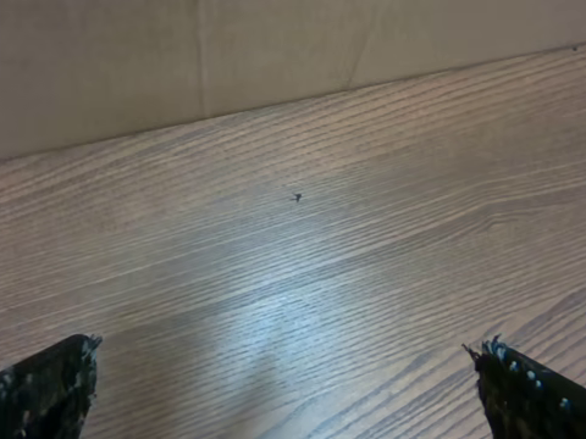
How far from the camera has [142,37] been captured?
10.36 inches

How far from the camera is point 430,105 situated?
1.347 feet

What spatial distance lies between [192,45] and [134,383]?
0.814 ft

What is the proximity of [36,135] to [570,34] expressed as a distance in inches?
22.04

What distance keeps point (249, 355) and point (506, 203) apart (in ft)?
0.93

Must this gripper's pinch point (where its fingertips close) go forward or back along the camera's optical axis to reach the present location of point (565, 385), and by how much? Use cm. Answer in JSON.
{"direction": "back", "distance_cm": 2.5}

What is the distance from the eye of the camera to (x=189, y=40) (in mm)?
280

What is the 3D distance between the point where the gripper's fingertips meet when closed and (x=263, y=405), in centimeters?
22.7

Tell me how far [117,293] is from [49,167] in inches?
4.87

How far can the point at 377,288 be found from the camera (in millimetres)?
338

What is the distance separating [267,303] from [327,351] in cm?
6.1

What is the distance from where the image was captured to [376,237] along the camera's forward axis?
35.4 cm

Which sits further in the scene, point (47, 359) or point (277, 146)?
point (277, 146)

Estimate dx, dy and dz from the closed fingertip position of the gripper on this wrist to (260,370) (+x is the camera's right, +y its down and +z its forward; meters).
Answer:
(-0.024, 0.081, 0.208)

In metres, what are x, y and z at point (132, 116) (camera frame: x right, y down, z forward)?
(-0.134, -0.086, 0.332)

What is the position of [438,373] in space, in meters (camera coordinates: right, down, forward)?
(0.119, 0.126, 0.322)

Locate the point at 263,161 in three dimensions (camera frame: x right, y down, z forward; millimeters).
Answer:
(-27, -53, 361)

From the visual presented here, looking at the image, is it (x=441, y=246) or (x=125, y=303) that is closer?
(x=125, y=303)

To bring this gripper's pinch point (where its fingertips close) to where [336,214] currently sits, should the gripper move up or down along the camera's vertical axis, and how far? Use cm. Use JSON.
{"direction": "up", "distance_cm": 3.9}

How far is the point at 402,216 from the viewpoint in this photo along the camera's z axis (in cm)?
36.4

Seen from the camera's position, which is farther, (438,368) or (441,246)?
(441,246)

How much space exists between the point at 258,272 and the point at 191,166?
11.1 centimetres

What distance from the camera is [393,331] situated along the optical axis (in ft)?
1.08

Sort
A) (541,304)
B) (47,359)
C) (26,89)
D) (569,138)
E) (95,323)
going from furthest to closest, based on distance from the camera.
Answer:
(569,138) → (541,304) → (95,323) → (26,89) → (47,359)

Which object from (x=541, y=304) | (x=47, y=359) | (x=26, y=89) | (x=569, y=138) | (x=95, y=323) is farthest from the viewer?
(x=569, y=138)

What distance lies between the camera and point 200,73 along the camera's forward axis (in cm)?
31.2

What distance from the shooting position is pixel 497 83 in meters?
0.43
